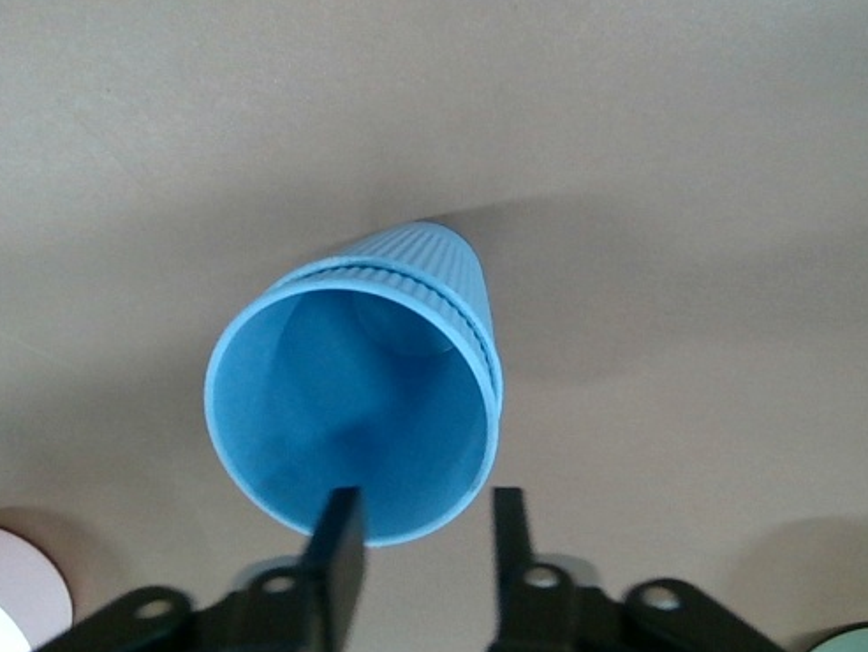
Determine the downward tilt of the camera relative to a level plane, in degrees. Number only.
67
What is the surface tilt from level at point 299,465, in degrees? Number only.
87
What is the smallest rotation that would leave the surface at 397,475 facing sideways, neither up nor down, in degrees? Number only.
2
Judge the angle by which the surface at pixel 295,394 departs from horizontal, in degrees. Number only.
86
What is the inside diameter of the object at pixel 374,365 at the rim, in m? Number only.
0.07
